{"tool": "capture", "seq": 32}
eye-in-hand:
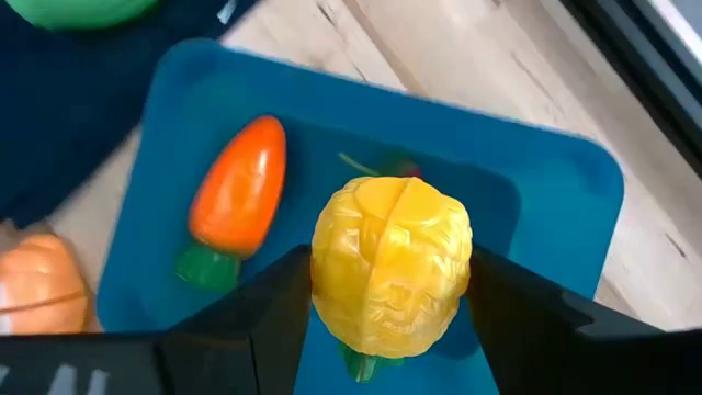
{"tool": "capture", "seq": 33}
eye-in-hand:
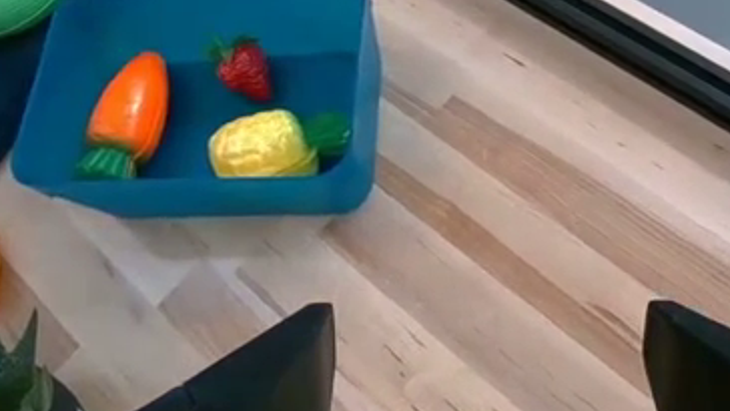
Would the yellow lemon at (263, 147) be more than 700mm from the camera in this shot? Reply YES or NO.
NO
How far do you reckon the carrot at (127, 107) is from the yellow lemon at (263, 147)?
102mm
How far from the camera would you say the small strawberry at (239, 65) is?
391mm
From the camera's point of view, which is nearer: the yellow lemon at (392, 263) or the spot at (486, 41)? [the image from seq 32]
the yellow lemon at (392, 263)
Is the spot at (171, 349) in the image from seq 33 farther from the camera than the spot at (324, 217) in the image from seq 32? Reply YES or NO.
YES
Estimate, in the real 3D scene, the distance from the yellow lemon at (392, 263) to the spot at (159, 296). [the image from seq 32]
132mm
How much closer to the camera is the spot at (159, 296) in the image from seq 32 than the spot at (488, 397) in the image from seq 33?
151mm
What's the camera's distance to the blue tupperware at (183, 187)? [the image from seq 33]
339mm
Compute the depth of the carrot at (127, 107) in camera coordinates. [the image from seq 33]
395mm
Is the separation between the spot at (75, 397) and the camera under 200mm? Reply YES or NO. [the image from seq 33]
NO
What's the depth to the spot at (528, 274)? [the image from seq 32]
82mm
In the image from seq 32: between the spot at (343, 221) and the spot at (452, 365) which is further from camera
the spot at (452, 365)
